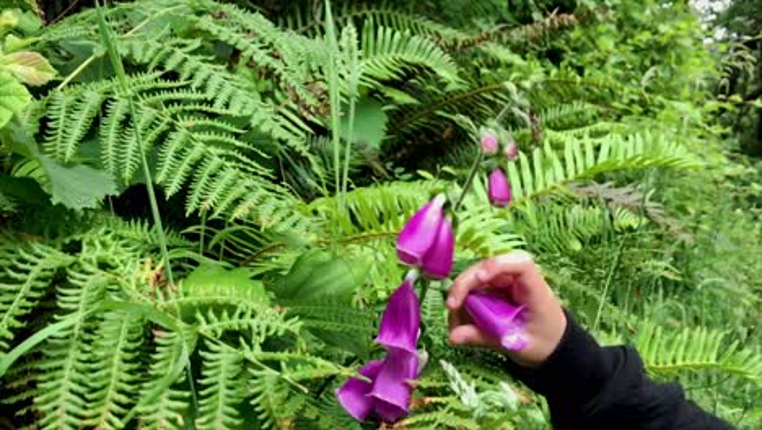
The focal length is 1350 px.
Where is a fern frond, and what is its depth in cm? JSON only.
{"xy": [593, 162], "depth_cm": 165.4}
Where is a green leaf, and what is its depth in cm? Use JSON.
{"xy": [321, 277], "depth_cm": 123.5}
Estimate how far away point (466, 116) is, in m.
2.052
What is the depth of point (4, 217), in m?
1.247
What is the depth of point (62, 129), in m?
1.280
